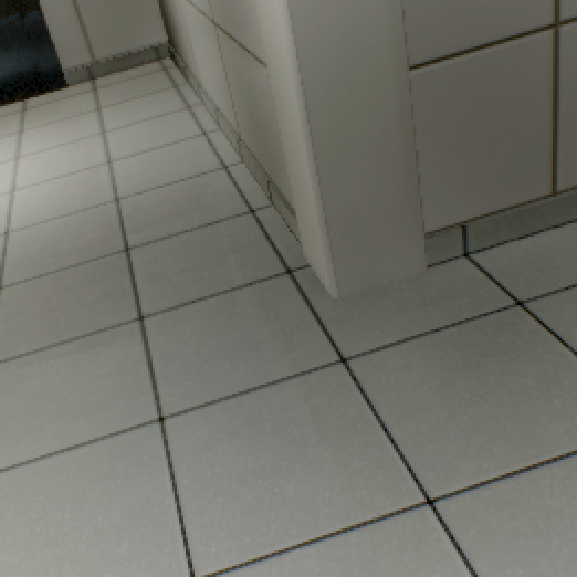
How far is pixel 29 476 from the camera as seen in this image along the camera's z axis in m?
1.72

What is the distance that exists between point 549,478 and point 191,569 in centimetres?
74

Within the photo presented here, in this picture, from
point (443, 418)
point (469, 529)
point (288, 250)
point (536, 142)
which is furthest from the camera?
point (288, 250)

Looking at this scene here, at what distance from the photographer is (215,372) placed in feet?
6.37

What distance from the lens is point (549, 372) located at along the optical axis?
174 centimetres

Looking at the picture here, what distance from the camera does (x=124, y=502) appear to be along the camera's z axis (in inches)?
63.1

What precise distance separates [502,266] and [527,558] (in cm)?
97

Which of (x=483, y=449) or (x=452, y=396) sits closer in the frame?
(x=483, y=449)

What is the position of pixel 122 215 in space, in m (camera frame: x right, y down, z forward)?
(-0.71, -0.31, 2.91)

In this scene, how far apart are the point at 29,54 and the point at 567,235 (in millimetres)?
4054

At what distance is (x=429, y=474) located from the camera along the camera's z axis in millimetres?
1540

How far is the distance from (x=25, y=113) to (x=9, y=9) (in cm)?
78

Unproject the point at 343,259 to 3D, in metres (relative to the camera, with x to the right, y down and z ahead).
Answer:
(0.15, -0.09, 2.07)

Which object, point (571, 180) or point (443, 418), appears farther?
point (571, 180)

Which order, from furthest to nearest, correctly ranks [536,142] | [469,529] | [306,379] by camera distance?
[536,142], [306,379], [469,529]

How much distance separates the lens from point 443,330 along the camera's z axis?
1.93m

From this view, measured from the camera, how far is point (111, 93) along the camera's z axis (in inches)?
178

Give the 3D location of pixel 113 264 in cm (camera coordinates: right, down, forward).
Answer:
(-66, -9, 257)

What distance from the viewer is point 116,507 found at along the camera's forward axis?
1.60 m

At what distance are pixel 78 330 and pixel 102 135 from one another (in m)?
1.92

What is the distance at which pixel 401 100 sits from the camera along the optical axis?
1.87m

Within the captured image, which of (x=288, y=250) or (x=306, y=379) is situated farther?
(x=288, y=250)

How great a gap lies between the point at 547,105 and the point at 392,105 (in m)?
0.48
